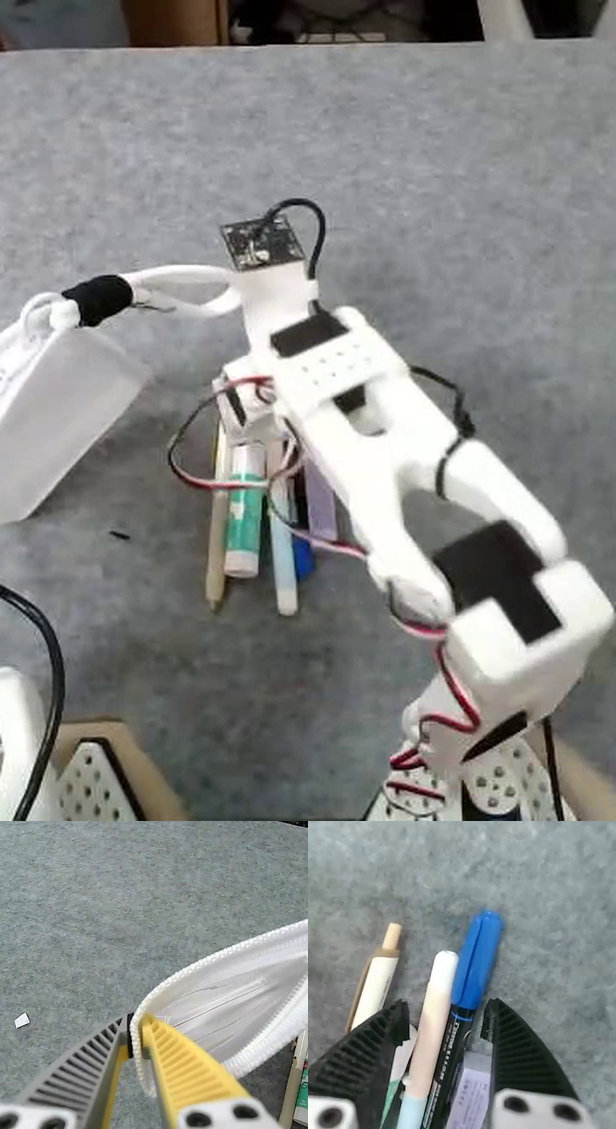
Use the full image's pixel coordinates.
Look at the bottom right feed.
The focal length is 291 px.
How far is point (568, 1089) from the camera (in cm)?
8.1
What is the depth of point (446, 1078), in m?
0.130
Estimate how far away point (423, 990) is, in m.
0.133
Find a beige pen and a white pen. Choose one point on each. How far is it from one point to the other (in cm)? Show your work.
Beige pen: pixel (379, 981), depth: about 12.4 cm
White pen: pixel (434, 1006), depth: about 12.6 cm
Difference in the image plane: about 2.6 cm
Depth difference = 12.6 - 12.4 = 0.2 cm
Straight-line distance = sqrt(difference in the image plane^2 + depth difference^2) = sqrt(2.6^2 + 0.2^2) = 2.6 cm
